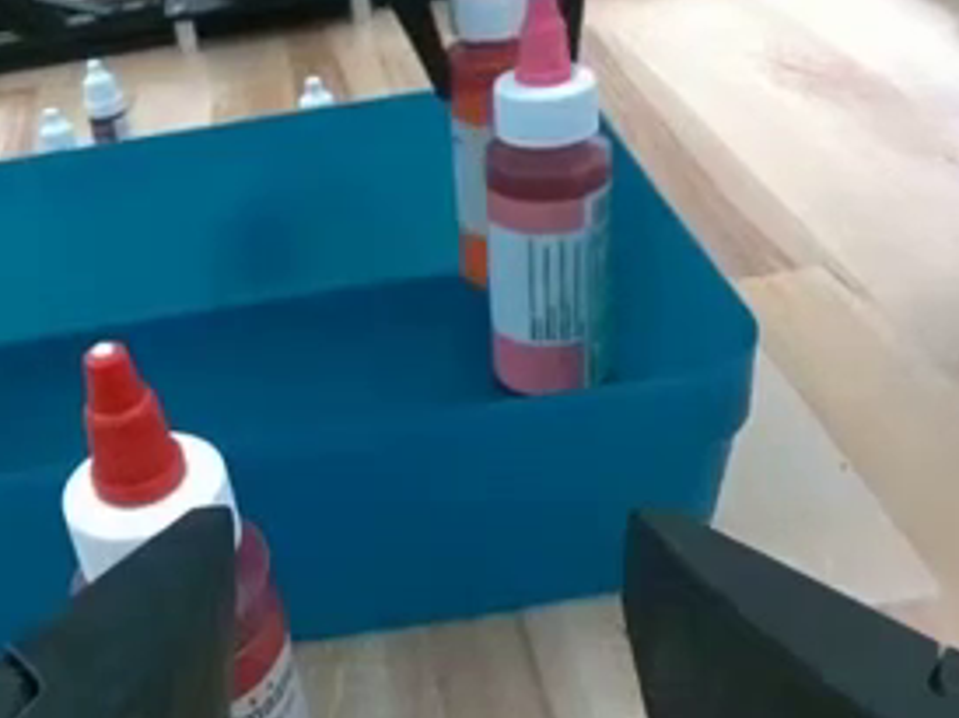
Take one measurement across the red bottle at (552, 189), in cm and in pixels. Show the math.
Actual size ≈ 3.3 cm
Edge pixels: (488, 189), (610, 189)
Apparent size = 610 − 488 = 122 px
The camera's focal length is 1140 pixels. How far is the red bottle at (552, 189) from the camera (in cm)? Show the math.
Distance from the camera = focal length × actual size ÷ apparent size = 1140 × 3.3 ÷ 122 = 30.8 cm
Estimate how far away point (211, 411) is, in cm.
36.9
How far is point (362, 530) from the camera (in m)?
0.262
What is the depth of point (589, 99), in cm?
29.7
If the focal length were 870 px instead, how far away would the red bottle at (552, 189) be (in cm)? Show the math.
Distance from the camera = focal length × actual size ÷ apparent size = 870 × 3.3 ÷ 122 = 23.5 cm
